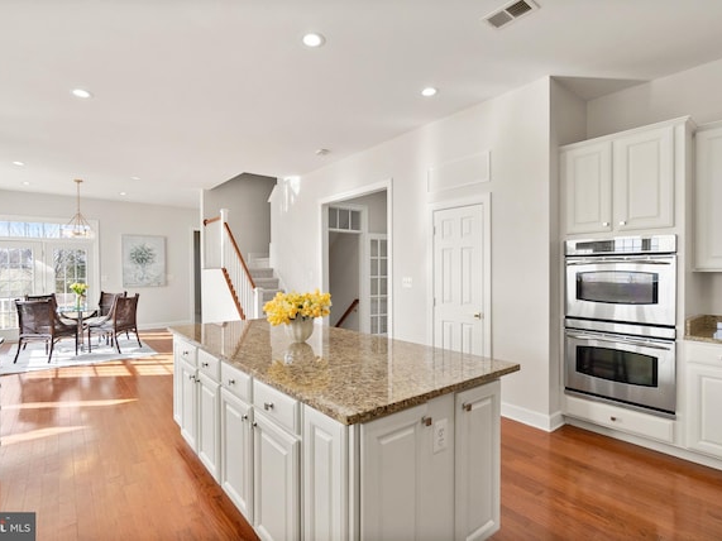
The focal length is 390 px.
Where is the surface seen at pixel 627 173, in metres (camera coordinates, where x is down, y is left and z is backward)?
(-0.74, -2.04, -3.07)

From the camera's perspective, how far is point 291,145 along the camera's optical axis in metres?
5.02

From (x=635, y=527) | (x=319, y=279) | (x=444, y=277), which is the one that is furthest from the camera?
(x=319, y=279)

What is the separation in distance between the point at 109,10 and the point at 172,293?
803cm

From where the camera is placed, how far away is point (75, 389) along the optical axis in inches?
178

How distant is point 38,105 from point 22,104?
0.13m

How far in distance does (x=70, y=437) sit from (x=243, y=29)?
346 centimetres

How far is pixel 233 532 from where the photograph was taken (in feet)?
6.77

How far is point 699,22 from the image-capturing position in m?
2.60

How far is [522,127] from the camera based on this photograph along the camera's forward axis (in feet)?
11.6

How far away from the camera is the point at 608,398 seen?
10.4 ft

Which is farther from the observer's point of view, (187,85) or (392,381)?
(187,85)

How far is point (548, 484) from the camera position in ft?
8.30

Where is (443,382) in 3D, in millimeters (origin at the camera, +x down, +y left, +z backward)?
(476, -348, -1686)

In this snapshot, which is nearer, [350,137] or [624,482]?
[624,482]

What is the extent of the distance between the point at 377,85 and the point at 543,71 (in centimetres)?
134

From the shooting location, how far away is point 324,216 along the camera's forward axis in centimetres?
611

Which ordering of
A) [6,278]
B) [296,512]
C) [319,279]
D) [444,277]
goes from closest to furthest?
[296,512]
[444,277]
[319,279]
[6,278]

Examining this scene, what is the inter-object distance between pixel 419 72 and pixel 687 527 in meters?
3.38

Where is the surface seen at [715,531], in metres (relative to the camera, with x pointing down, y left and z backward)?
(1.36, -1.84, -2.10)

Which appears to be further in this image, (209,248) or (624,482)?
(209,248)

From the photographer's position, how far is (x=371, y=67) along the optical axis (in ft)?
10.1

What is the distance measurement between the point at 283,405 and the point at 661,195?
3.02 m
